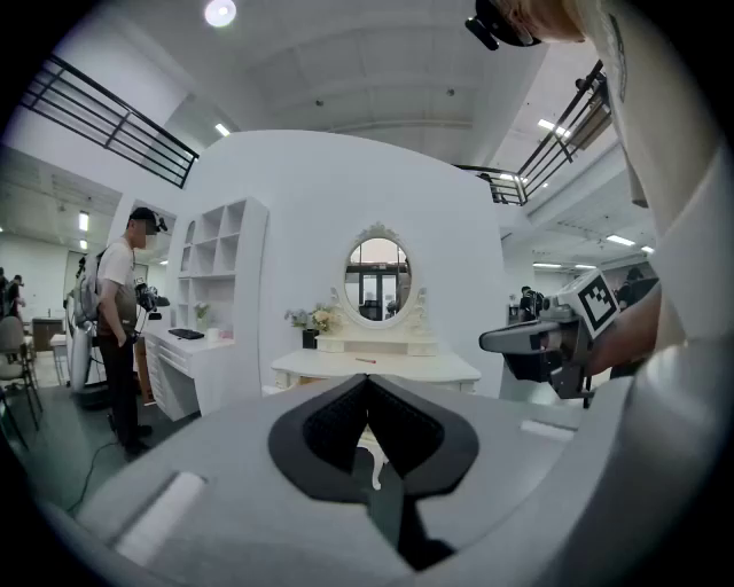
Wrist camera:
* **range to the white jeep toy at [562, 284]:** Not visible.
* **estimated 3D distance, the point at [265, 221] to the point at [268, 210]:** 4.9 inches.
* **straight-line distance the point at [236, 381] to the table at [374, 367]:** 43.7 inches.
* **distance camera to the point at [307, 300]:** 50.1 inches.
